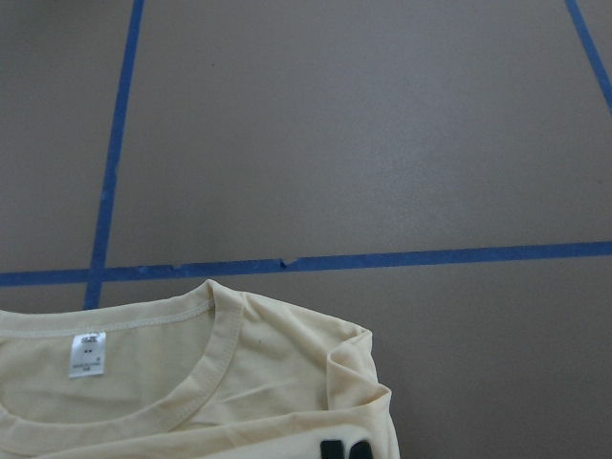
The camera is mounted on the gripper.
For a two-finger grasp, how wide is the label (cm)? Number only.
2.0
depth of the label
I need it in cm. Number only.
27.6
